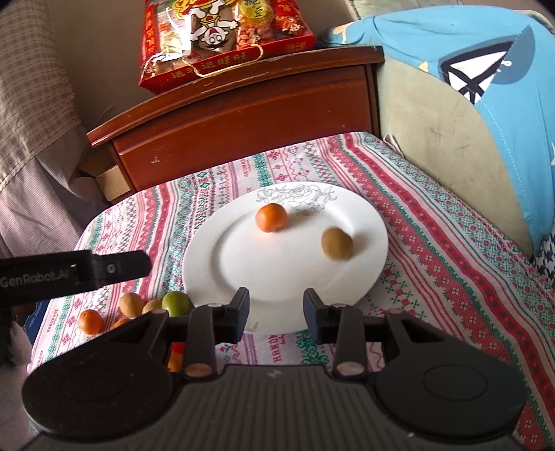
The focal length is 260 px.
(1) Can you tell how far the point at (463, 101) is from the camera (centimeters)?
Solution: 19.3 cm
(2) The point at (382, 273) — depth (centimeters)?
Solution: 21.0 cm
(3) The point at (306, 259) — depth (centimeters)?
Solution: 24.1 cm
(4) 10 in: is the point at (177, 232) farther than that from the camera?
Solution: Yes
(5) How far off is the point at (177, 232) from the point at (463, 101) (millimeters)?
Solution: 385 mm
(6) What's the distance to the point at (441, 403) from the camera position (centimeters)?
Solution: 3.8 cm
